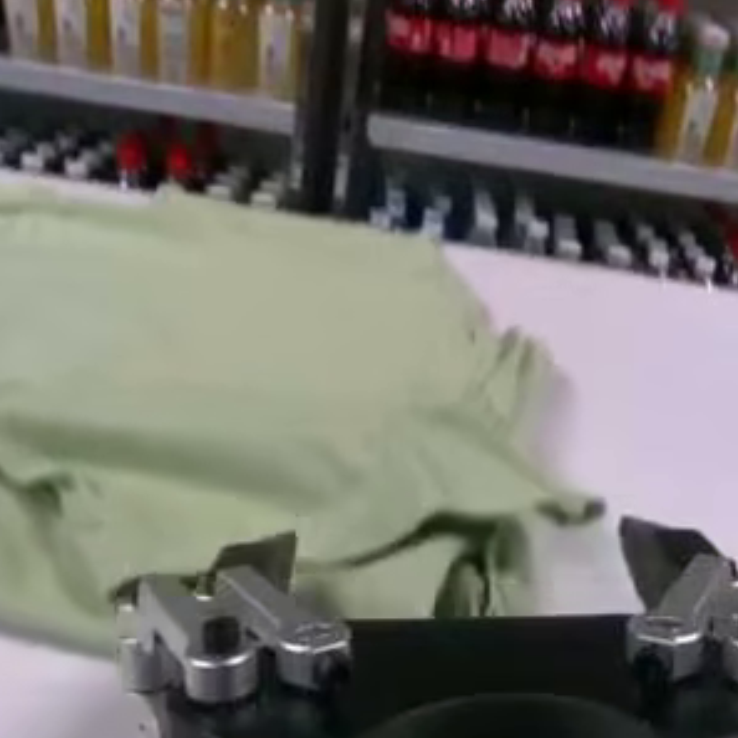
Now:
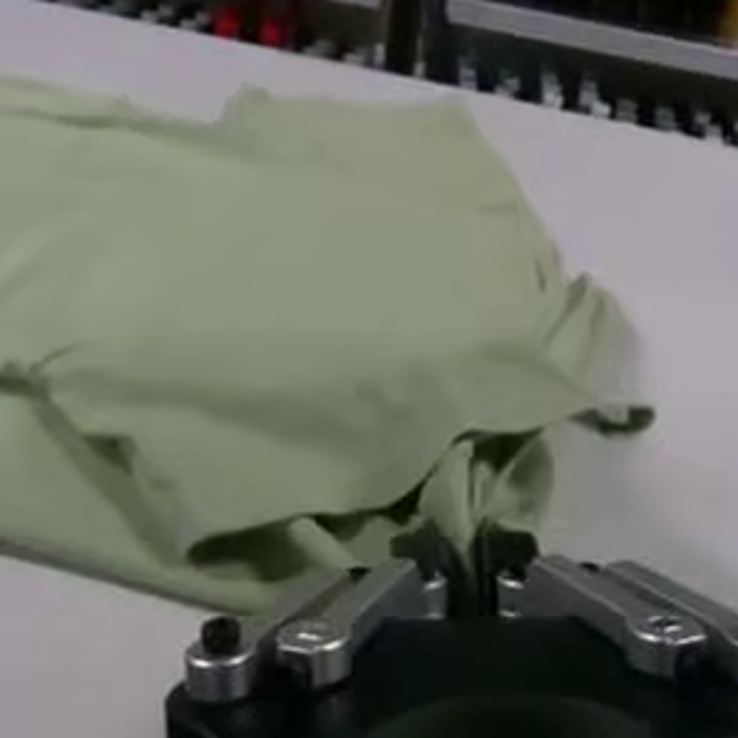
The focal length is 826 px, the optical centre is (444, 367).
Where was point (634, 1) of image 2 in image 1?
[565, 116]
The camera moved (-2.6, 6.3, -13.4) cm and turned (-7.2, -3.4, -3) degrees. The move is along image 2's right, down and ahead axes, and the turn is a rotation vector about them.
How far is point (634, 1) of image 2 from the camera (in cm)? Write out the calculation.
In image 1: (565, 116)
Lens distortion: small
Corrected for the turn = (565, 116) rotated by (7.2, 3.4, 3) degrees = (639, 2)
Disparity in x = 639 - 634 = 5 px, too small to triangulate
Estimated depth ≈ 129.3 cm
